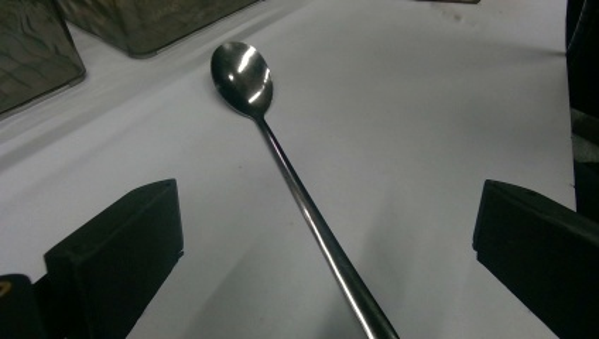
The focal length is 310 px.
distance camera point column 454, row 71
25.0 centimeters.
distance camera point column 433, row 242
14.7 centimeters.
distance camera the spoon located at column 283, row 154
16.6 centimeters.
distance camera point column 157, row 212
7.4 centimeters.
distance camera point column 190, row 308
11.3 centimeters.
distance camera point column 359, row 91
21.3 centimeters.
